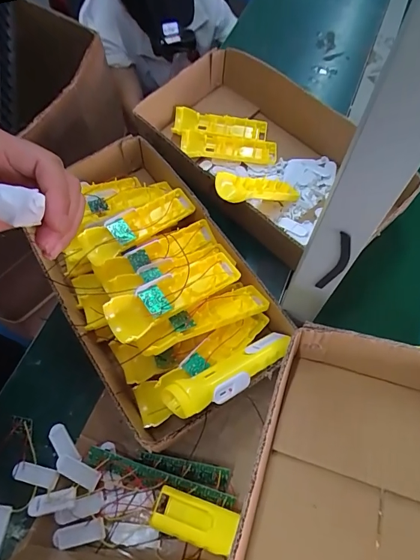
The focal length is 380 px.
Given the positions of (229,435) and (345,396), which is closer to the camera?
(345,396)

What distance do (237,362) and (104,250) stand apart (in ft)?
0.763

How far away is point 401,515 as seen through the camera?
325mm

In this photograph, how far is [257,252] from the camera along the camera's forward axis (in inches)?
23.85

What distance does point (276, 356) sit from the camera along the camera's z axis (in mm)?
433

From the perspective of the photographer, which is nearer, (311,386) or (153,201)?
(311,386)

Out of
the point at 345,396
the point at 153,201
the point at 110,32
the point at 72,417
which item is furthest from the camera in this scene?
the point at 110,32

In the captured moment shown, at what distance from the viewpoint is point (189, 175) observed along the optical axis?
57.4cm

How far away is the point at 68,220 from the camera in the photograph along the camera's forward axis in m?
0.233

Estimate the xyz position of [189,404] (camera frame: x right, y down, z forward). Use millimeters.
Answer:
(-20, 122, 372)

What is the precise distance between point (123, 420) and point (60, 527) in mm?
127

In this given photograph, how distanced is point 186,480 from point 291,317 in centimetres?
22.5

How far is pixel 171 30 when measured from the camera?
0.746 m

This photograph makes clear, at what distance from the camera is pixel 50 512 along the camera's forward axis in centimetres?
43.0

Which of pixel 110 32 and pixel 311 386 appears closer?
pixel 311 386

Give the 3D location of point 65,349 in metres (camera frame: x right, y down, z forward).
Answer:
(-0.197, 0.094, 0.517)

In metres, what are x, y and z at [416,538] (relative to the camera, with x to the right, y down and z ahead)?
(0.171, 0.215, 0.316)

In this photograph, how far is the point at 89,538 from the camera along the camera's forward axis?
420 millimetres

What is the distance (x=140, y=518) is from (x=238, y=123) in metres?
0.590

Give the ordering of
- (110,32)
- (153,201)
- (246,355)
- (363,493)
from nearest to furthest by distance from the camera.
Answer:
(363,493), (246,355), (153,201), (110,32)

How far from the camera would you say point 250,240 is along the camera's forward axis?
60.0 cm

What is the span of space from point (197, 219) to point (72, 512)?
385mm

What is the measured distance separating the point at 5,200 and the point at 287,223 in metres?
0.456
